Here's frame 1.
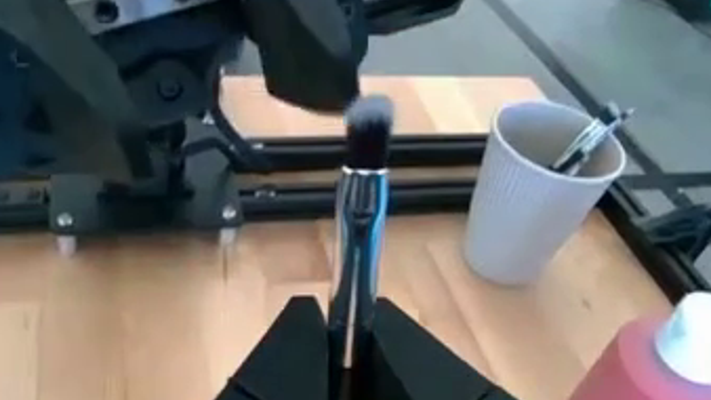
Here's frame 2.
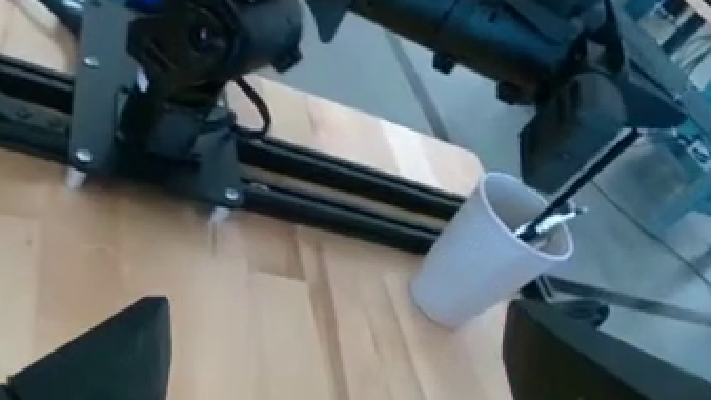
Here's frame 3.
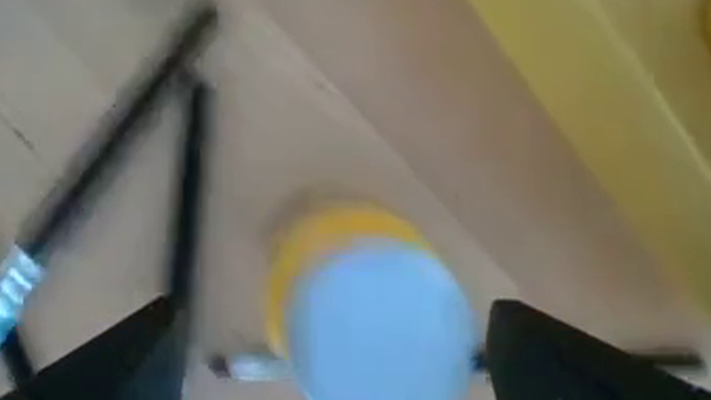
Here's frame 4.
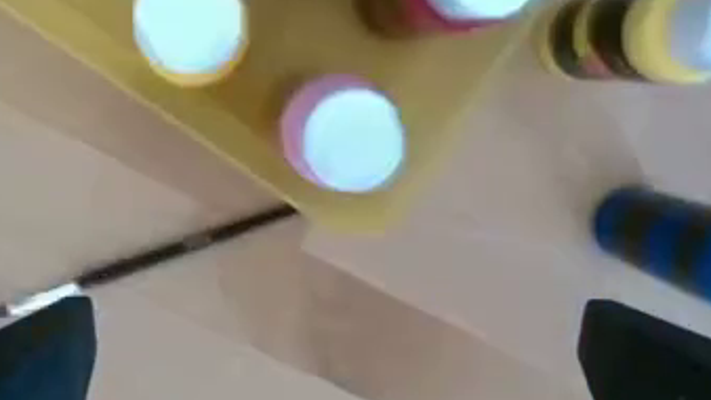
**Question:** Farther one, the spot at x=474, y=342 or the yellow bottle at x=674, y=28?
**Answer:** The spot at x=474, y=342, it's more distant.

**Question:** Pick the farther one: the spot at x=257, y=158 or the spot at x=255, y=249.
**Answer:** Probably the spot at x=255, y=249.

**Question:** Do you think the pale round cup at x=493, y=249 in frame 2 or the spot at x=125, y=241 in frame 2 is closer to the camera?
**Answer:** That's the spot at x=125, y=241 in frame 2.

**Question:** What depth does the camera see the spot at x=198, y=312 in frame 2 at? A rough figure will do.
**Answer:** That's 17 inches.

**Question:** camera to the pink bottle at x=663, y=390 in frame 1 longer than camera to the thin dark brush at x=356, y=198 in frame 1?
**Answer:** yes

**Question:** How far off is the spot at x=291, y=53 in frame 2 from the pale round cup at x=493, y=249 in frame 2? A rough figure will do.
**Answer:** I'd say 8 inches.

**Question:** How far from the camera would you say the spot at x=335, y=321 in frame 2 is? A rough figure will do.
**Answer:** About 19 inches from the camera.

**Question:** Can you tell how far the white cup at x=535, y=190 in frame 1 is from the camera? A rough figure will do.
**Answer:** About 17 inches.

